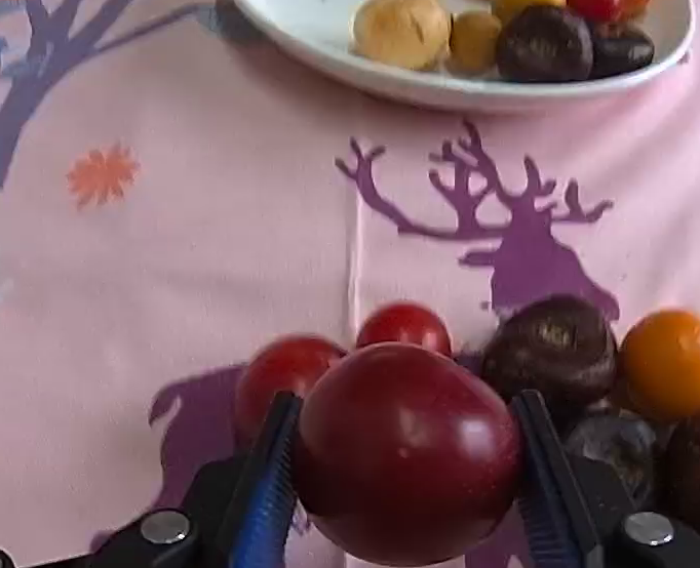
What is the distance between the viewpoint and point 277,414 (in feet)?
0.353

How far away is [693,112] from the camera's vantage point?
27.8cm

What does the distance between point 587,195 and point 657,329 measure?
0.272ft

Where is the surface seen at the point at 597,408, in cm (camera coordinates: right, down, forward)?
(7.4, 3.8, 17.8)

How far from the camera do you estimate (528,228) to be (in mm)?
234

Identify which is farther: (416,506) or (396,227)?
(396,227)

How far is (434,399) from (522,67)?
0.194 meters

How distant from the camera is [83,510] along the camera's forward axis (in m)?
0.178

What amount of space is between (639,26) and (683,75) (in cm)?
3.6

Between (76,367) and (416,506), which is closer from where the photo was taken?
(416,506)

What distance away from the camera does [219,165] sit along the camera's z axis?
0.250 metres

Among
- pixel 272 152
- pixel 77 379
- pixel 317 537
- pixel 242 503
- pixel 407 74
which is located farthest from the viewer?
pixel 272 152

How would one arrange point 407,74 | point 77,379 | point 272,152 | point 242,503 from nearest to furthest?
1. point 242,503
2. point 77,379
3. point 407,74
4. point 272,152

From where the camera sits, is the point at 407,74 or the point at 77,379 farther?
the point at 407,74

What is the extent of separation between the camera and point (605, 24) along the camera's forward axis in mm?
260

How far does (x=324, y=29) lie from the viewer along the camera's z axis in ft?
0.966

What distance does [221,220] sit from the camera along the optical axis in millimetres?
235

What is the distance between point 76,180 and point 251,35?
115 millimetres

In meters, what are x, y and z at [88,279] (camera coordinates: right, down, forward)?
(-0.097, -0.001, 0.221)

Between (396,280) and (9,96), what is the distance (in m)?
0.219

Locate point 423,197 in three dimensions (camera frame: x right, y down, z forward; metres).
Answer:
(0.028, -0.034, 0.242)

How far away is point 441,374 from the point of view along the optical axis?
4.04 inches

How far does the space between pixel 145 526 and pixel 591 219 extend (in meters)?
0.207
